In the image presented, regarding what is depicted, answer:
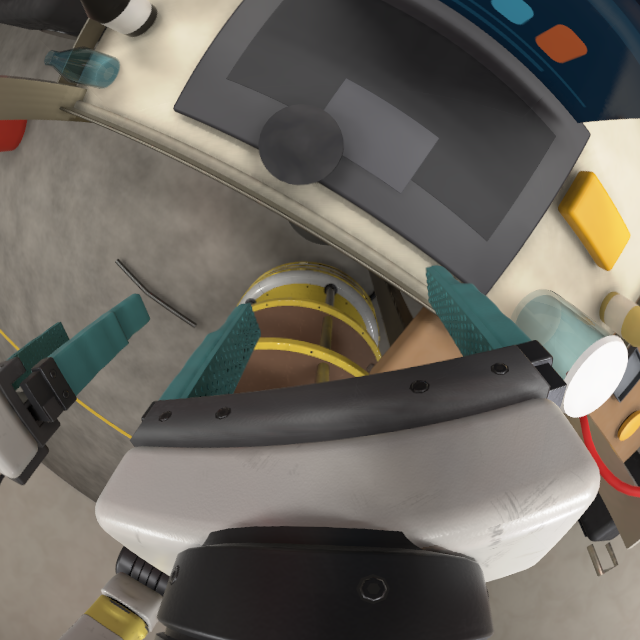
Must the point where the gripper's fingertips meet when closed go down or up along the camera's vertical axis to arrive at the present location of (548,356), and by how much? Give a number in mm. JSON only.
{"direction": "down", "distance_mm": 22}

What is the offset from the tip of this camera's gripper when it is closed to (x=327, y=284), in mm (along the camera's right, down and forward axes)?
(14, -113, 856)

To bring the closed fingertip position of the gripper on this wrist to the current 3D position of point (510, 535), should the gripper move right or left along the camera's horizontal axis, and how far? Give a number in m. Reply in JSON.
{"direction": "right", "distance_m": 0.018}

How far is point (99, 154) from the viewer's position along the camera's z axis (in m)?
1.015

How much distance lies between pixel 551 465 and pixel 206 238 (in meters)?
1.325

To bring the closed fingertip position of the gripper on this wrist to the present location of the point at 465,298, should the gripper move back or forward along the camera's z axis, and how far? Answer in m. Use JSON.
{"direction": "back", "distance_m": 0.064}

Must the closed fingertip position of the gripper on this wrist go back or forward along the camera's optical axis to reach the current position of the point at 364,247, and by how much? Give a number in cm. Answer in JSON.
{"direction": "forward", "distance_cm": 15.5}

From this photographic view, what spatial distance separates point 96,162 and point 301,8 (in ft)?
4.636

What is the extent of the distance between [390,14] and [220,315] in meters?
1.312

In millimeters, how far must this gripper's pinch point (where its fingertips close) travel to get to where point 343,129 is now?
209

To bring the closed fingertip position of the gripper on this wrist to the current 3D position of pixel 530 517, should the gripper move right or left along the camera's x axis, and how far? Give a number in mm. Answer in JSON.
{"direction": "right", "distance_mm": 21}

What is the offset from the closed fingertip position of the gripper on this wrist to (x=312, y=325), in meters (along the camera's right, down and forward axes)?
(-0.033, 0.027, 0.660)

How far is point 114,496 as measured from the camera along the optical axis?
0.164 ft

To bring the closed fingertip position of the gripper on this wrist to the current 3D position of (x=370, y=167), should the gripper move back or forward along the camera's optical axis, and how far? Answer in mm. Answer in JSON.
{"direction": "forward", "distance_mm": 104}

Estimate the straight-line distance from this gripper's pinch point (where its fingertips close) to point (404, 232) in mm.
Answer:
182

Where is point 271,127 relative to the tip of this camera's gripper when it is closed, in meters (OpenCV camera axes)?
(-0.060, -0.180, 0.069)

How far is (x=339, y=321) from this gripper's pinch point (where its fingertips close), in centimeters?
65.0

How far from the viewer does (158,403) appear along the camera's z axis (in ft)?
0.278

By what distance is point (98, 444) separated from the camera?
6.653ft

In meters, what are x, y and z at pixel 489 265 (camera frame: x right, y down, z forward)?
(0.210, -0.068, 0.327)
